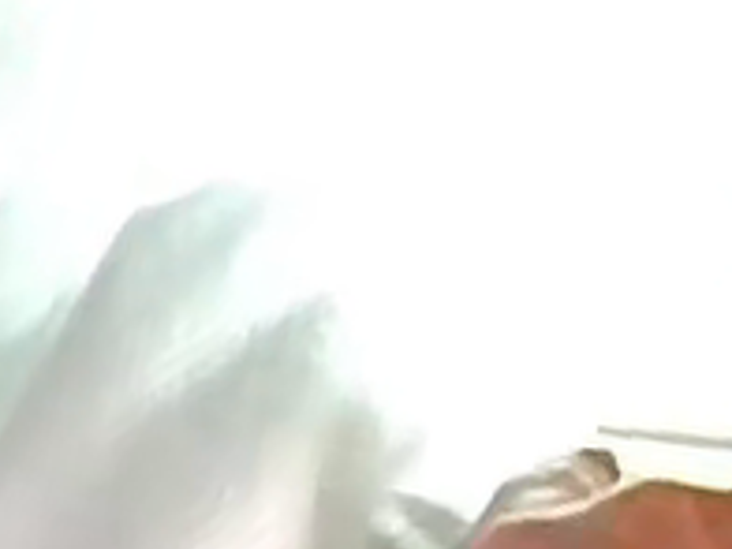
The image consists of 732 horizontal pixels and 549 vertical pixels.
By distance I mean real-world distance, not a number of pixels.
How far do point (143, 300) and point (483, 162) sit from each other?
0.10 meters

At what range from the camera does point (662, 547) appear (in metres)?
0.33

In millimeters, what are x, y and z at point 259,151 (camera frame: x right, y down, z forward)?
(-20, -23, 446)

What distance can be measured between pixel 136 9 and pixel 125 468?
131 mm

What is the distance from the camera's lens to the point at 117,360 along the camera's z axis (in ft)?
1.21

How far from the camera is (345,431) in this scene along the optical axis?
36.8 cm

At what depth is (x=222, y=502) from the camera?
1.122 ft

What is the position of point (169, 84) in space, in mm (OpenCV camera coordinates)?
(-37, -36, 446)

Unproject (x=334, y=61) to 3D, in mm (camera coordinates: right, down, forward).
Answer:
(-6, -42, 465)

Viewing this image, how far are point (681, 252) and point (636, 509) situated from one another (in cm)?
13.6

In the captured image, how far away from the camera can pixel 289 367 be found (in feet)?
1.23

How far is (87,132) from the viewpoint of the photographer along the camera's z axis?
1.419 feet

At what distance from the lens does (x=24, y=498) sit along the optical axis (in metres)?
0.34

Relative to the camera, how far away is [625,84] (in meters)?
0.49

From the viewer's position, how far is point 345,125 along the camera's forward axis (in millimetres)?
458
